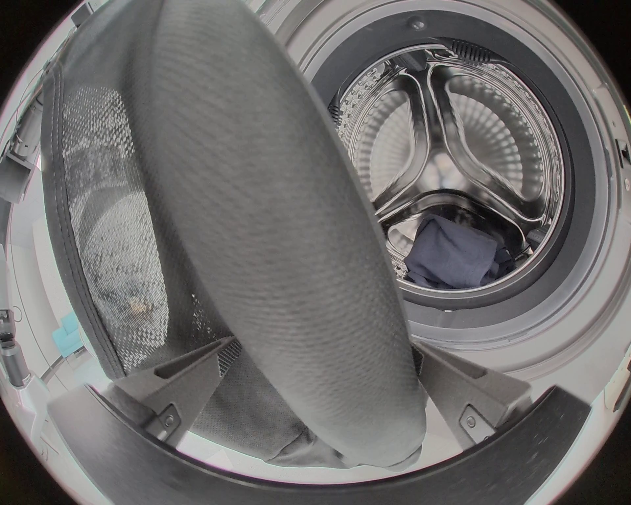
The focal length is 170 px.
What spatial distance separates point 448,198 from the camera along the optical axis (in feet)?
0.987

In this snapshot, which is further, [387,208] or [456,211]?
[387,208]

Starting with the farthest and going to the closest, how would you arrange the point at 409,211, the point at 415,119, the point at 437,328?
the point at 409,211 → the point at 415,119 → the point at 437,328

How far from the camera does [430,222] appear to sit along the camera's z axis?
274mm

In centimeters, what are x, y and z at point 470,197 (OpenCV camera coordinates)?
(32.0, -11.3, 26.9)

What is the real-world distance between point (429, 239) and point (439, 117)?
0.839ft

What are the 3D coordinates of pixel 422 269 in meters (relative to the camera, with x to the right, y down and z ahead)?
(0.183, 0.030, 0.264)

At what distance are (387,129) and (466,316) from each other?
410mm

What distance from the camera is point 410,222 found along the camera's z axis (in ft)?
1.284

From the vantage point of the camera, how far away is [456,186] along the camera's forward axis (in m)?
0.277

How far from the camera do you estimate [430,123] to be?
25.6cm

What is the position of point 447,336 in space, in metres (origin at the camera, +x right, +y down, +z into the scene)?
(0.130, 0.084, 0.131)

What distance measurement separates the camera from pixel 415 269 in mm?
280

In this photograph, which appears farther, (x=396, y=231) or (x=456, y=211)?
(x=396, y=231)

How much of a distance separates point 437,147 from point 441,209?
5.29 inches

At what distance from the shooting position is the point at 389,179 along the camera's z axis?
1.250 feet

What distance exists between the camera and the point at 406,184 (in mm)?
348

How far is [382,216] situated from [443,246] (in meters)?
0.224

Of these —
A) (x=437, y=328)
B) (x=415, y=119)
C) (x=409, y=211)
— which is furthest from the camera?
(x=409, y=211)

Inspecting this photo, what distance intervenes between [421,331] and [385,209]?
1.107 ft

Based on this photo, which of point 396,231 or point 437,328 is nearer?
point 437,328

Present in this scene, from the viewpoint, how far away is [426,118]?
0.259 metres

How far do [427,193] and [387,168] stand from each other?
0.373ft
